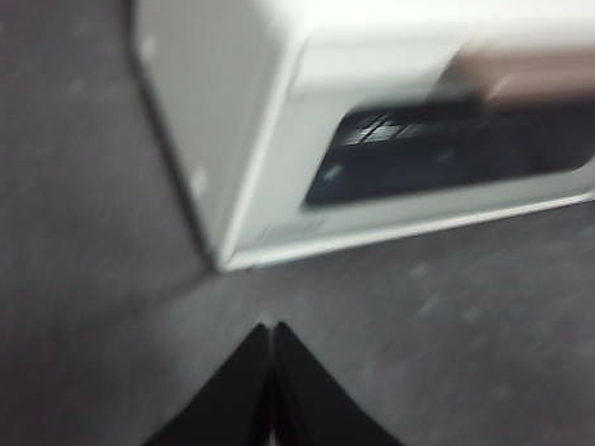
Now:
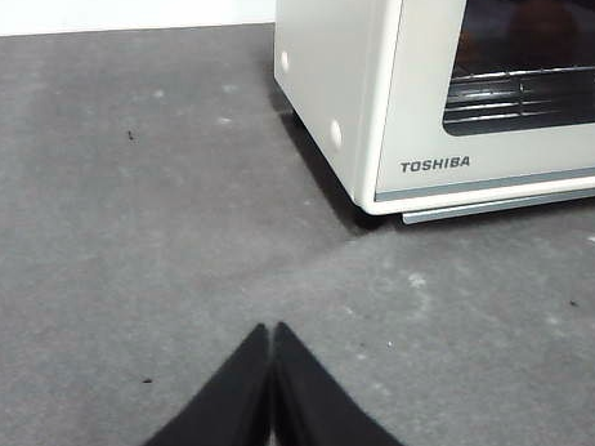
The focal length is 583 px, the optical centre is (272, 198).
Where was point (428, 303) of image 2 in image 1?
hidden
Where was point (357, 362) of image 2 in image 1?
hidden
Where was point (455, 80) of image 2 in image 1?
[311, 178]
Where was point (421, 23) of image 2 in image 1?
[288, 147]
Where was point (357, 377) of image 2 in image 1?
out of view
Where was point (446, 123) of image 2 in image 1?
[298, 203]
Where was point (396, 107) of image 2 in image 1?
[256, 198]
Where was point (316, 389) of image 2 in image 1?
on the gripper
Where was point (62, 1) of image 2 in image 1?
out of view
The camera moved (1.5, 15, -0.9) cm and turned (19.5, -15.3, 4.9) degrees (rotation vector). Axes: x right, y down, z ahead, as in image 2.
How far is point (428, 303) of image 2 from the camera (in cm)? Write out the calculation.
Same point in image 1: hidden, so can't triangulate
Depth by eye ≈ 30.9 cm
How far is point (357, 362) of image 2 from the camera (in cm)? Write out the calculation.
Same point in image 1: hidden, so can't triangulate
Depth by eye ≈ 27.5 cm
